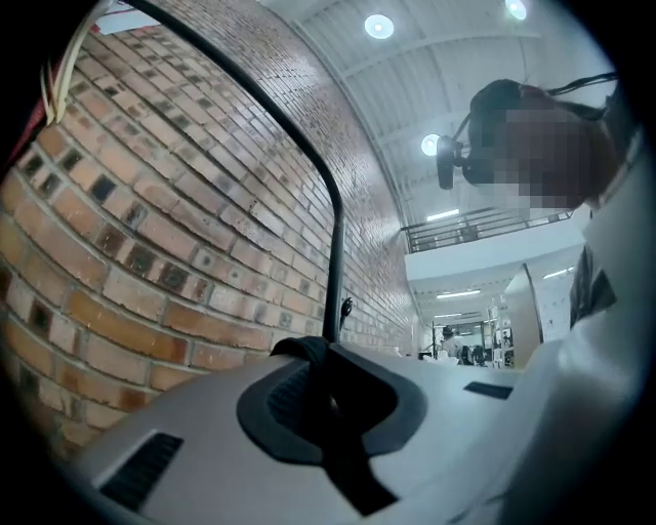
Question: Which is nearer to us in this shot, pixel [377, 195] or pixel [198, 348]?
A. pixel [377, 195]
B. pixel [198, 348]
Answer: B.

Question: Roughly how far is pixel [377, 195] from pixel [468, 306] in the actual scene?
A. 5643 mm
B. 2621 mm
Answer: A.

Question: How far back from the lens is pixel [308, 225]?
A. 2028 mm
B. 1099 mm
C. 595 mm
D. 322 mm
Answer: C.

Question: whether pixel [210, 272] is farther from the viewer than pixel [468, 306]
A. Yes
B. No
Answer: B.

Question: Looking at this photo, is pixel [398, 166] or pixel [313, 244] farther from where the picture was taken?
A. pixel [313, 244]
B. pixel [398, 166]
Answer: B.

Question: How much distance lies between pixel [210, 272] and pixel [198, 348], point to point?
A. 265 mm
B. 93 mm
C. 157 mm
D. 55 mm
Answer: C.

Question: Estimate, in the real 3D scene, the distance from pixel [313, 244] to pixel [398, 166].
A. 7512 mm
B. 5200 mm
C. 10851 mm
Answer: B.

